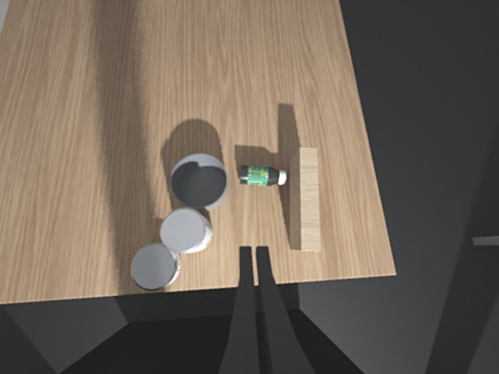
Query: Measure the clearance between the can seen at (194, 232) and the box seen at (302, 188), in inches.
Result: 6 inches
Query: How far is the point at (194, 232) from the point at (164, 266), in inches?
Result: 5 inches
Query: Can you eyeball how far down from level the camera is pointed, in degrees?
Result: 75 deg
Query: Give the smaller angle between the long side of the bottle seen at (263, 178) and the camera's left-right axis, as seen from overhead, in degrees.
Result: 3 deg
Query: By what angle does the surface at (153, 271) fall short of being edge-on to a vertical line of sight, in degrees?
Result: 90 deg
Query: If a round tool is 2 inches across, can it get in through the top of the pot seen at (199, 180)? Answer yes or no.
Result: Yes
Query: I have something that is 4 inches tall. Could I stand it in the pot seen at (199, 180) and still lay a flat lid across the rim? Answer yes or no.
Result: No
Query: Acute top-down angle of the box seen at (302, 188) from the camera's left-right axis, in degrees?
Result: 88 deg
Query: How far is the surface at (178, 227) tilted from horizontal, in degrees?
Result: 0 deg
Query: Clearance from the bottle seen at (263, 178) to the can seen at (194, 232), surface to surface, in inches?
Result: 4 inches
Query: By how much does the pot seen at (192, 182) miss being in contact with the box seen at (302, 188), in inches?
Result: 5 inches
